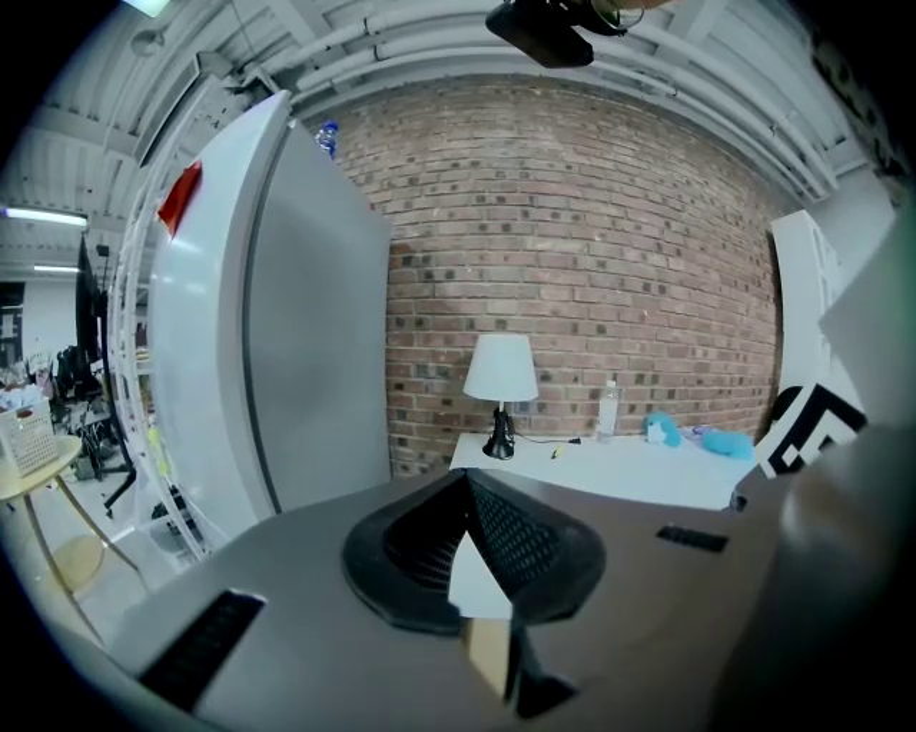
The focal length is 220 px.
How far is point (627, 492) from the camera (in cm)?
40.6
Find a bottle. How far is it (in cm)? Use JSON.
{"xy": [608, 402], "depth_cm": 65.9}
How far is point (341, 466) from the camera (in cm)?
47.5
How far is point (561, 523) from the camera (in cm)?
5.0
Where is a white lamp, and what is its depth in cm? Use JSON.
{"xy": [501, 375], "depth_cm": 54.7}
